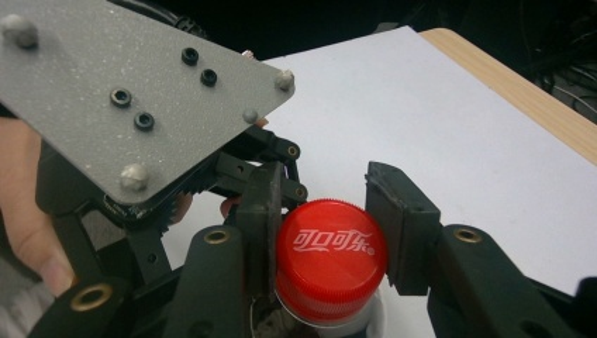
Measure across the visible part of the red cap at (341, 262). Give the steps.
Real size ≈ 2.9 cm
Opposite edges: (278, 262), (386, 262)
Apparent size = 386 - 278 = 108 px
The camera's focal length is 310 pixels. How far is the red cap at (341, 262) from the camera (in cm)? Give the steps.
Depth = focal length × real size / apparent size = 310 × 2.9 / 108 = 8.3 cm
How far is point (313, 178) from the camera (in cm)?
34.6
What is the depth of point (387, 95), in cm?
43.3
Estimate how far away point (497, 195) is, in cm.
32.7
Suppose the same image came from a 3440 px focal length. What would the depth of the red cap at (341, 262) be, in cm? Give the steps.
Depth = focal length × real size / apparent size = 3440 × 2.9 / 108 = 92.4 cm
